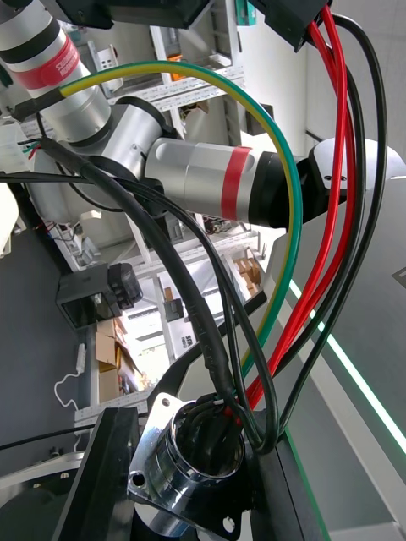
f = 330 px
Operator: what's the real distance the flanged socket located at <191, 473> to the spot at pixel <192, 406>
Give it in inches. Leave out the unit.
Robot: 0.7
Operator: What is the depth value of the spot at pixel <375, 512>, in inches? Leave out the unit.
Robot: 5.1
Operator: How far away does the flanged socket located at <191, 473> sit from the point where this was shot, in inches? Leave out the unit.
Robot: 3.4
